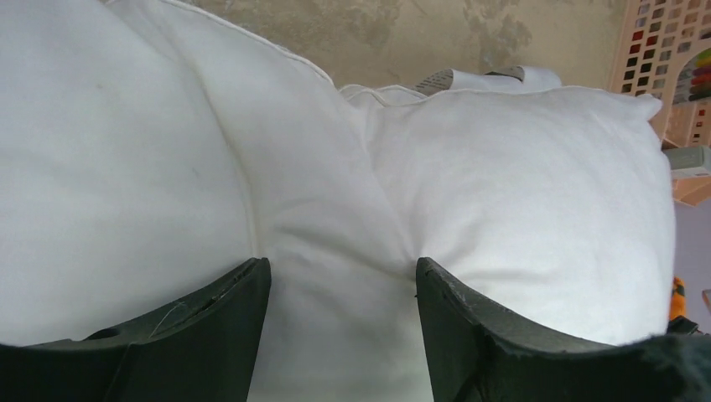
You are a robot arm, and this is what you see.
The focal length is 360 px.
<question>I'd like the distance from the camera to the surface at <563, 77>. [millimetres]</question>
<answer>519 millimetres</answer>
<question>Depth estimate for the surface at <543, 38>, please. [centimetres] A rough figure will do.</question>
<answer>49 centimetres</answer>
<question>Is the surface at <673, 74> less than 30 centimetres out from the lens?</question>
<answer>no</answer>
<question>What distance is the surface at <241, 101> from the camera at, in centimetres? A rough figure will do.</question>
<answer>15 centimetres</answer>
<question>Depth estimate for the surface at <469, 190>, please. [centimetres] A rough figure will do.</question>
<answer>17 centimetres</answer>
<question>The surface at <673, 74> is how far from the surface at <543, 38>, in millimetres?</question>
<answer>201 millimetres</answer>
